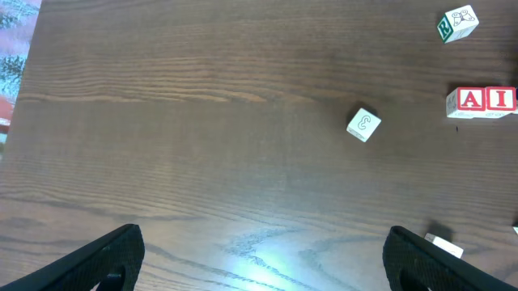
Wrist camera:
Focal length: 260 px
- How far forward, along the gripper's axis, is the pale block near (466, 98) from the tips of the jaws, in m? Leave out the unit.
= 0.237
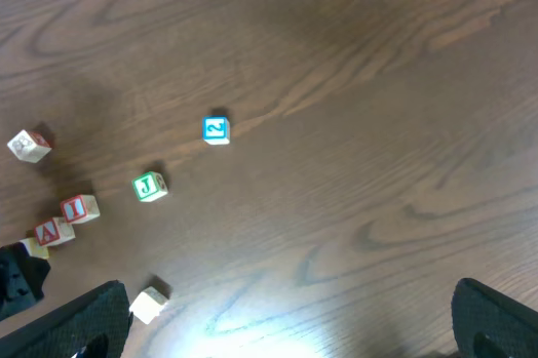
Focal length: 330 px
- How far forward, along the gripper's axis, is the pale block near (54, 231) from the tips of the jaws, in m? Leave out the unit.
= 0.288
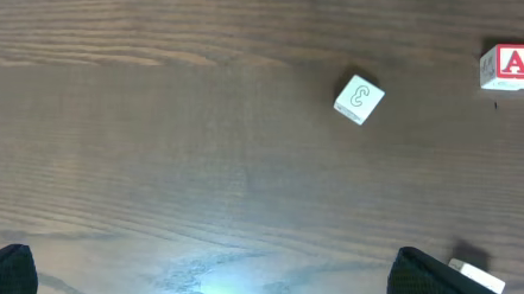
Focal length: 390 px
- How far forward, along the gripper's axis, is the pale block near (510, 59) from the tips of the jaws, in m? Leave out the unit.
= 0.238
